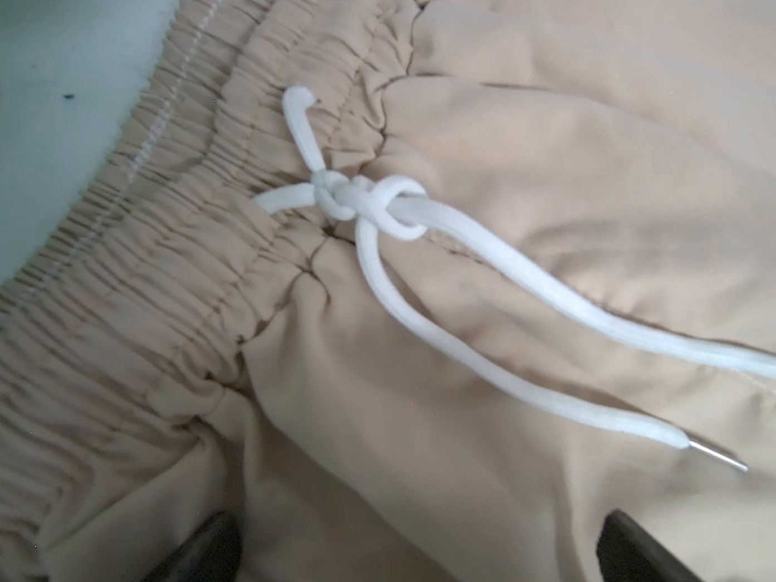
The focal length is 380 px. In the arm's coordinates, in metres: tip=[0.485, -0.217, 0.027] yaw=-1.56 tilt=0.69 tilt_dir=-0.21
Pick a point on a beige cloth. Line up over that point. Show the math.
Beige cloth: pixel (186, 371)
Spot straight below the gripper: (413, 532)
Offset right in the image ≈ -0.055 m
Offset up in the image ≈ 0.037 m
Image right, in the arm's axes = (cos(yaw), sin(yaw)) = (cos(-1.56), sin(-1.56)) = (0.011, -1.000)
Image up, in the arm's axes = (-sin(yaw), cos(yaw)) = (1.000, 0.011)
Move = offset right * image right + offset up * image up = -0.055 * (0.011, -1.000) + 0.037 * (1.000, 0.011) = (0.036, 0.055) m
Target = tip + move = (0.485, -0.217) + (0.036, 0.055) = (0.521, -0.162) m
Distance to move = sqrt(0.036^2 + 0.055^2) = 0.066 m
Lined up before the move (within 0.02 m)? 0.066 >= 0.02, so no
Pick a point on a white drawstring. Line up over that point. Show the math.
White drawstring: pixel (391, 206)
Spot straight below the gripper: (413, 532)
Offset right in the image ≈ -0.008 m
Offset up in the image ≈ 0.077 m
Image right, in the arm's axes = (cos(yaw), sin(yaw)) = (cos(-1.56), sin(-1.56)) = (0.011, -1.000)
Image up, in the arm's axes = (-sin(yaw), cos(yaw)) = (1.000, 0.011)
Move = offset right * image right + offset up * image up = -0.008 * (0.011, -1.000) + 0.077 * (1.000, 0.011) = (0.077, 0.009) m
Target = tip + move = (0.485, -0.217) + (0.077, 0.009) = (0.562, -0.208) m
Distance to move = sqrt(0.077^2 + 0.009^2) = 0.078 m
Lined up before the move (within 0.02 m)? 0.078 >= 0.02, so no
